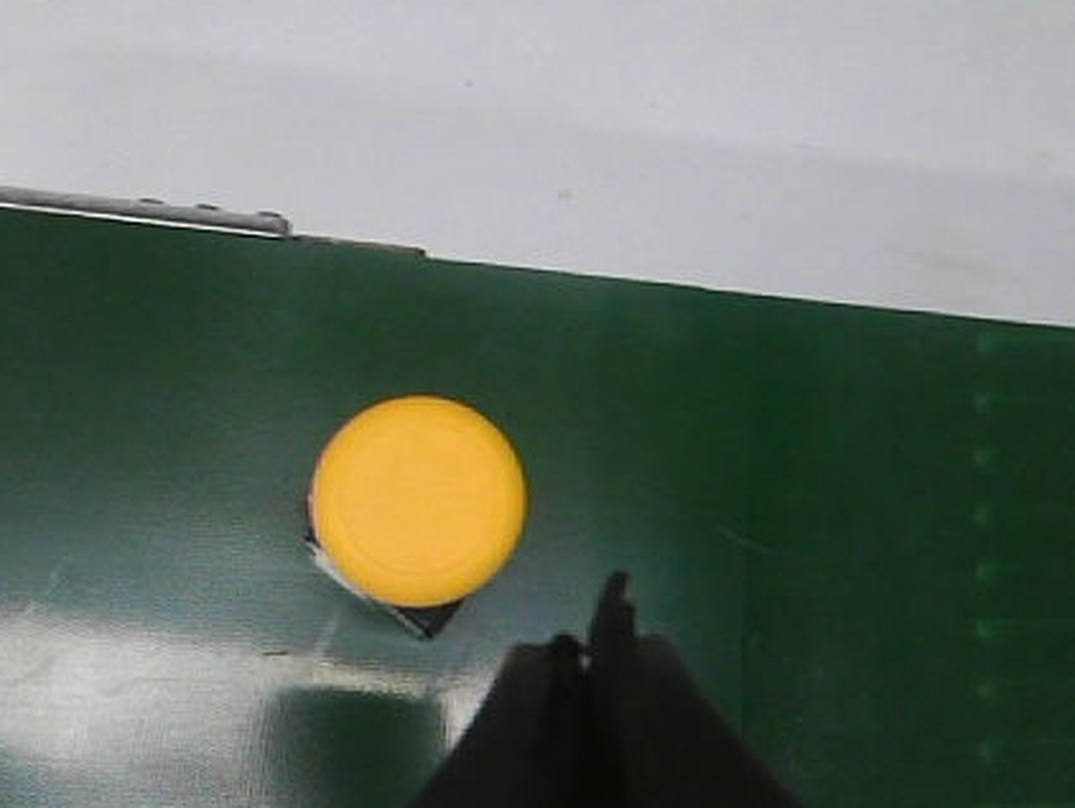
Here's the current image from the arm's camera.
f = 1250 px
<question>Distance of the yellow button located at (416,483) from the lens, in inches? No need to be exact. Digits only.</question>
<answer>8</answer>
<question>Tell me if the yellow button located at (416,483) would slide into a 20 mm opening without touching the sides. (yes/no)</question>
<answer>No.</answer>
